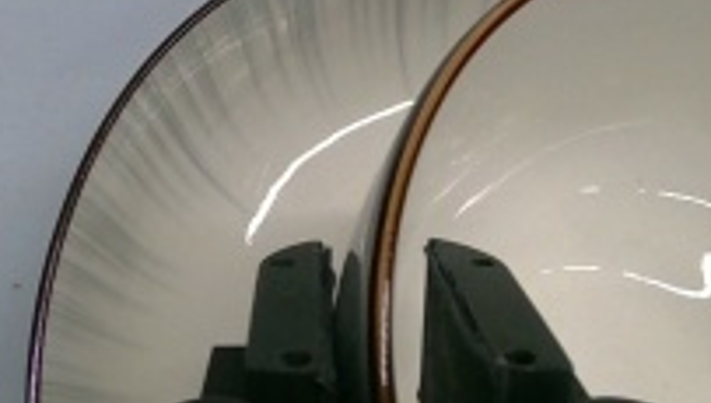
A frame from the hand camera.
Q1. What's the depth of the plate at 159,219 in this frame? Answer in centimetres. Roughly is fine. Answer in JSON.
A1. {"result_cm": 13}

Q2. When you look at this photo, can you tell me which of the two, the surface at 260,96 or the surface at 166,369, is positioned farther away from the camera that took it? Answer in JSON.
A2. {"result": "surface at 260,96"}

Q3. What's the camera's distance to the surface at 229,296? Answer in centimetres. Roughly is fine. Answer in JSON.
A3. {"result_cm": 13}

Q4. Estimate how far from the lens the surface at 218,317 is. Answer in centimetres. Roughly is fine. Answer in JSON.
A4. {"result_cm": 13}

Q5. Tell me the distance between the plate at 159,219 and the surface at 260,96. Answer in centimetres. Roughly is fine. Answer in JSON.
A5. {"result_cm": 3}

